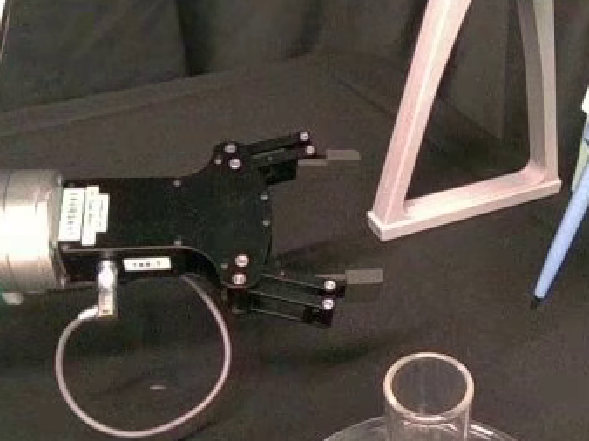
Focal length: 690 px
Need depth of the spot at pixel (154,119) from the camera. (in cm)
68.5 cm

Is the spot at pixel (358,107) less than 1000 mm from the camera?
yes

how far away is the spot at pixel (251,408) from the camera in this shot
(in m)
0.379 m

